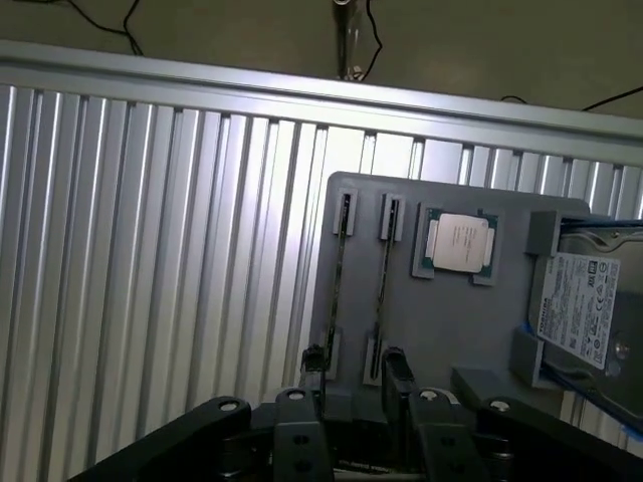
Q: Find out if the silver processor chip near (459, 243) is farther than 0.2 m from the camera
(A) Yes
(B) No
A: A
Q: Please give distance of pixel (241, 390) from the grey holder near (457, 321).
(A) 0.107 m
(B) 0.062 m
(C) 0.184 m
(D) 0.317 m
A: C
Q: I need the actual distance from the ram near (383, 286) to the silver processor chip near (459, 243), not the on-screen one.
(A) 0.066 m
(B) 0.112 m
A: A
